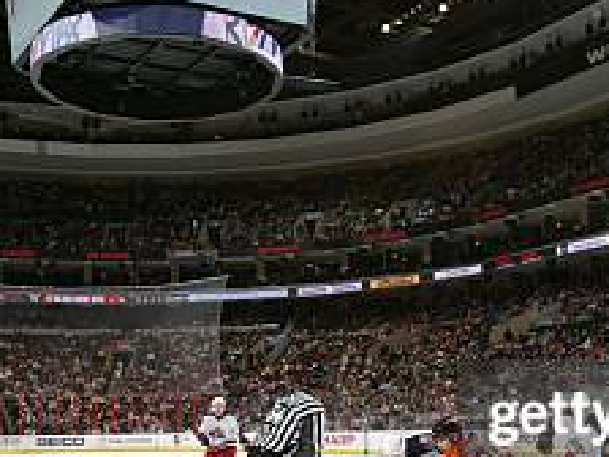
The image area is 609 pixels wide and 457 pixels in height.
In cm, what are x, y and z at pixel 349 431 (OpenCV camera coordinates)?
(106, 477, 2351)

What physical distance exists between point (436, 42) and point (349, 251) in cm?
815

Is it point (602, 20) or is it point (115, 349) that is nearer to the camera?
point (115, 349)

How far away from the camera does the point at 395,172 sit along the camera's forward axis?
39.3 meters

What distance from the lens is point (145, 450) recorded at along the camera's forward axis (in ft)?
87.5

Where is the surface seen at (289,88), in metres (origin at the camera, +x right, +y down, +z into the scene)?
(-0.55, -5.17, 37.46)

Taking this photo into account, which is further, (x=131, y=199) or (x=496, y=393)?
(x=131, y=199)

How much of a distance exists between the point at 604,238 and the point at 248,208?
15.5m

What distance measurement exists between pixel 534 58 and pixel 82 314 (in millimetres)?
16890

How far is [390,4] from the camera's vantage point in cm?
3078

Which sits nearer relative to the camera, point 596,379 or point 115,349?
point 596,379

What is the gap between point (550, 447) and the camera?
10.8m

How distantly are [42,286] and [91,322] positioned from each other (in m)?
11.6

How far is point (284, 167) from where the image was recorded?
40.5m

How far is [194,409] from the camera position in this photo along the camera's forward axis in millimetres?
26299

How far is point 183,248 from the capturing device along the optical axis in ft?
127

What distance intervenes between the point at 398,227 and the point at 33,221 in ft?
46.0

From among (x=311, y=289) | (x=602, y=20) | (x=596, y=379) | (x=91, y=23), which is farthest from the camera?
(x=311, y=289)

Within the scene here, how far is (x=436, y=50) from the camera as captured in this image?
36542 mm

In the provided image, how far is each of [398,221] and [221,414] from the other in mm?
22427

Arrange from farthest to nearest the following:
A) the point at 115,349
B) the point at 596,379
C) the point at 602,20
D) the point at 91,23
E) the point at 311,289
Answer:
the point at 311,289
the point at 602,20
the point at 115,349
the point at 91,23
the point at 596,379

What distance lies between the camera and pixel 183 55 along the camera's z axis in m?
16.4

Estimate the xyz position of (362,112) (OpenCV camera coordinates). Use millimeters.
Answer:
(2199, -4316, 37870)
